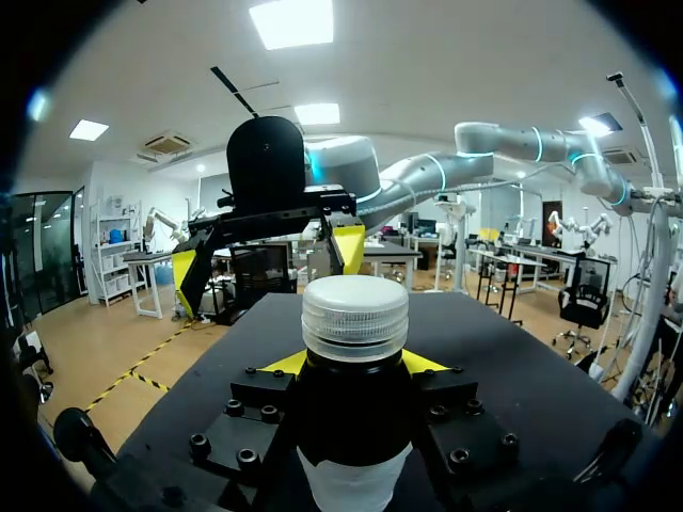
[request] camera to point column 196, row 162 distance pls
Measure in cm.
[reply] 312.5
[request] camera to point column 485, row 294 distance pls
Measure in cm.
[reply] 321.2
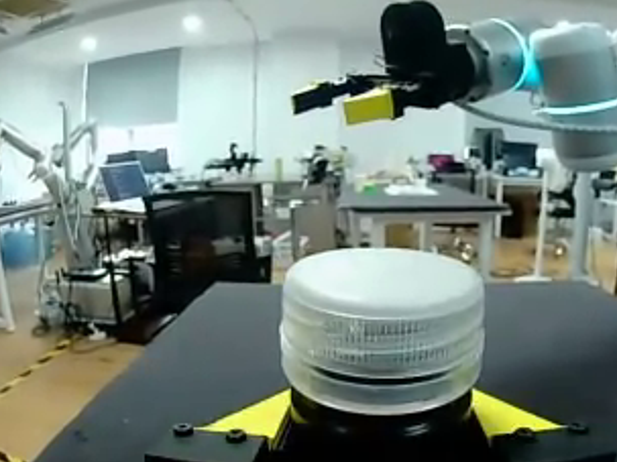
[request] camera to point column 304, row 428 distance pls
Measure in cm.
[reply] 8.7
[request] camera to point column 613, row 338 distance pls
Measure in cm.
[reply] 44.1
